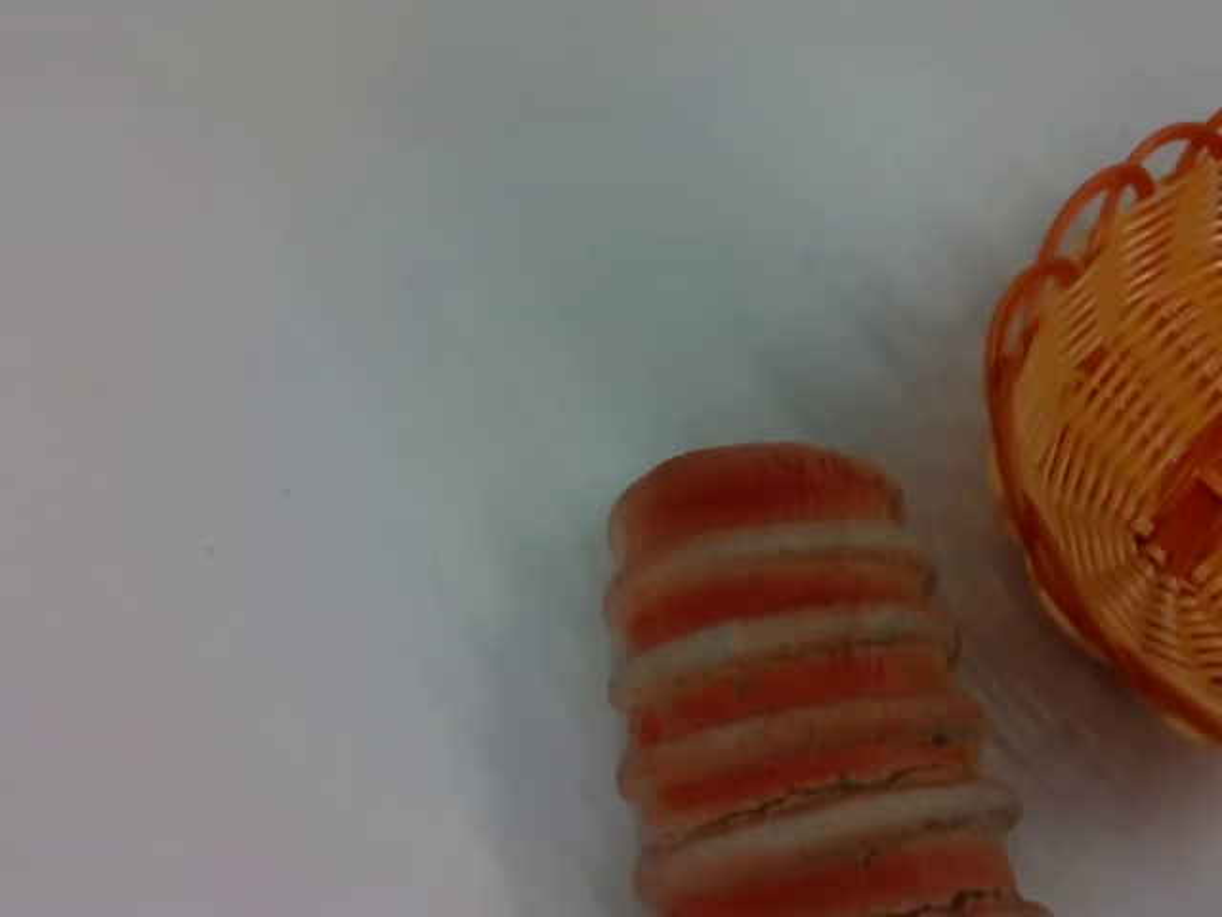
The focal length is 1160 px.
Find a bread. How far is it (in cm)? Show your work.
Pixel: (793, 690)
Edges: (619, 708), (955, 674)
Size in the image = sqrt((955 - 619)^2 + (708 - 674)^2) = 338 px
True size: about 5.6 cm
Depth = focal length * true size / size in the image = 1160 * 5.6 / 338 = 19.2 cm
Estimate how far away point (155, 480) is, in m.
0.221
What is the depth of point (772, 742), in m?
0.183
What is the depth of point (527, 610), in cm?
22.3
